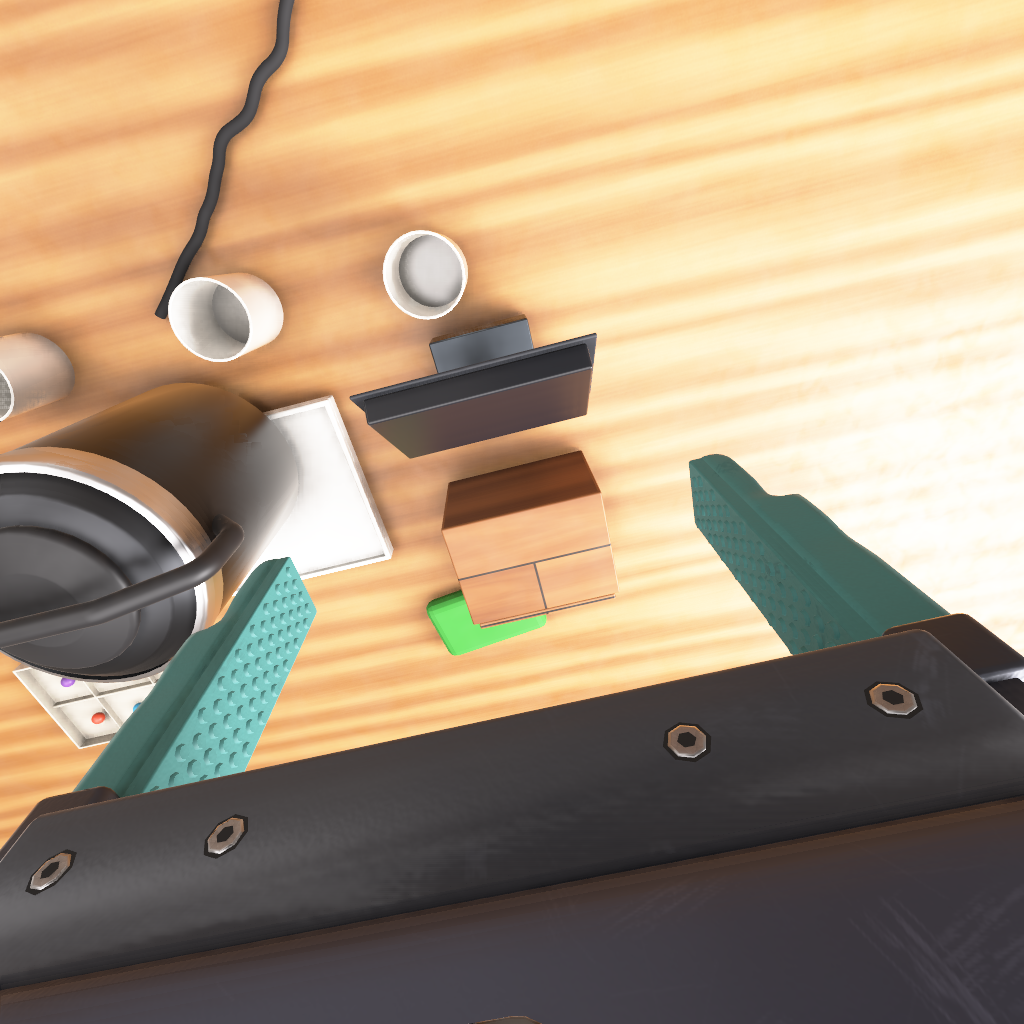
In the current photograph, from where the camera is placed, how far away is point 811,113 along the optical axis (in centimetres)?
49.6

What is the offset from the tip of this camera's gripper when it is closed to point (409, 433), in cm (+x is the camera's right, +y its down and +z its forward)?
(-6.7, -6.3, 23.5)

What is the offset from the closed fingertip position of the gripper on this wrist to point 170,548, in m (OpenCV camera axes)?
(-0.234, 0.018, 0.229)

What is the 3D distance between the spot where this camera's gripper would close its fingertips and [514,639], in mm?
617

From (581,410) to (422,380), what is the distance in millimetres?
133

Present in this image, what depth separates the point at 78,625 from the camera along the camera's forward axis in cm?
33.5

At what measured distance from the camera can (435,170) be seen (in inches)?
19.77

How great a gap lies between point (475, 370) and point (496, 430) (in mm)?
79

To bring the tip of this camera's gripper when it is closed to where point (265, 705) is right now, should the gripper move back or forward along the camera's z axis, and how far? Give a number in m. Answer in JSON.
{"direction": "back", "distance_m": 0.029}

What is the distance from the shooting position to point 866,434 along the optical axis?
0.64 m

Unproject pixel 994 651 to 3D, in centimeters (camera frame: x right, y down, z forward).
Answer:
(6.1, 1.8, 6.9)

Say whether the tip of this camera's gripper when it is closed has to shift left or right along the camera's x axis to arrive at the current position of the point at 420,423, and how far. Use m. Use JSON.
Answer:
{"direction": "left", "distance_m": 0.057}

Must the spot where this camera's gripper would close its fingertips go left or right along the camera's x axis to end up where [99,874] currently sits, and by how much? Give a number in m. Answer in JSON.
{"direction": "left", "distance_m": 0.039}

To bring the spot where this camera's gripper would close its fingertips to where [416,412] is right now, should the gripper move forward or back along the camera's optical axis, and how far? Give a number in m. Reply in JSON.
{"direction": "forward", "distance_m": 0.200}

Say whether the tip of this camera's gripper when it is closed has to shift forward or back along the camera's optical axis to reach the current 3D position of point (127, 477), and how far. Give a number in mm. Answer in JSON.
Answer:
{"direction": "forward", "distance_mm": 219}

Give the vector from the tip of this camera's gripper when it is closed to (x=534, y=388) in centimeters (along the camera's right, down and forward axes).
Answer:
(2.0, -8.8, 20.4)

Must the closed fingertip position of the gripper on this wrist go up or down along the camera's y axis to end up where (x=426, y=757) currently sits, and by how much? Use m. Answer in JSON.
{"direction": "down", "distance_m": 0.020}

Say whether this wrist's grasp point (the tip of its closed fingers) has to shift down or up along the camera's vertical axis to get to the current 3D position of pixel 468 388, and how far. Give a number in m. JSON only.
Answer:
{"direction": "up", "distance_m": 0.087}

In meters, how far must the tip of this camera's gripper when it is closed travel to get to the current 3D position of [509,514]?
0.38

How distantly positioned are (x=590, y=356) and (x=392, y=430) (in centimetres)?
14.4
